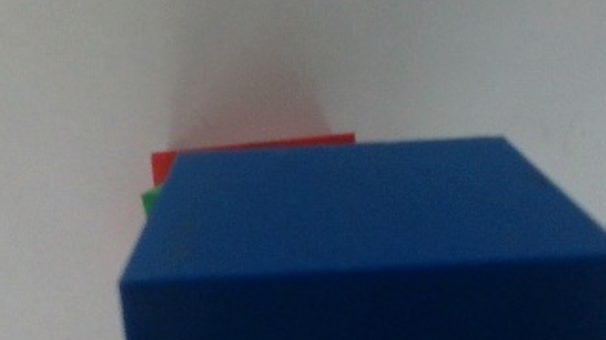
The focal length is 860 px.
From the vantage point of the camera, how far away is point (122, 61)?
260mm

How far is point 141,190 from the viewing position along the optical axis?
263mm

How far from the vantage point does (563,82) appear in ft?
0.865

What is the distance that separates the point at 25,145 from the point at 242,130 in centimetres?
6.4

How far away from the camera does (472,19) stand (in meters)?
0.262

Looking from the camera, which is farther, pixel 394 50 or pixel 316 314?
pixel 394 50

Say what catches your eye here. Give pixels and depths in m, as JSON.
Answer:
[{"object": "blue cube", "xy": [377, 339], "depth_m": 0.099}]

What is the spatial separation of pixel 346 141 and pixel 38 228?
0.097 meters

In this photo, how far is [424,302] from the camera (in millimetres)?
99

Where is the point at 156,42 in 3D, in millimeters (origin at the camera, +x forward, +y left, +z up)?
(260, 43, 37)

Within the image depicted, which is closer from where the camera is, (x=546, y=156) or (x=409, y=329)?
(x=409, y=329)

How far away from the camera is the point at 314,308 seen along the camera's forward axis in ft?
0.324

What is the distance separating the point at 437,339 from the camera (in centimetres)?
9.9

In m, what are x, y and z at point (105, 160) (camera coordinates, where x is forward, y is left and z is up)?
(0.262, 0.059, 0.003)

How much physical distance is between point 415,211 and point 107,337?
0.174 metres

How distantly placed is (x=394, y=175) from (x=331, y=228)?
0.027 metres

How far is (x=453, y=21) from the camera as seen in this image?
0.262 metres
